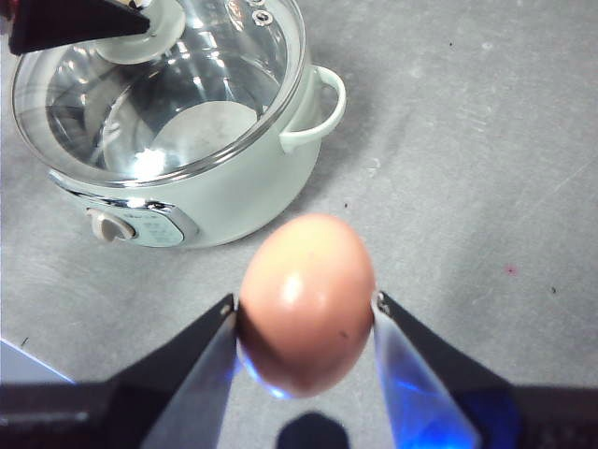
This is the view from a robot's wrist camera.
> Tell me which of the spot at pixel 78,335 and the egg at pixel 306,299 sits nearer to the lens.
the egg at pixel 306,299
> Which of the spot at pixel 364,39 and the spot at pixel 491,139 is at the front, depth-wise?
the spot at pixel 491,139
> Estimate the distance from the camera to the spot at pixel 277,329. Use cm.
11.2 cm
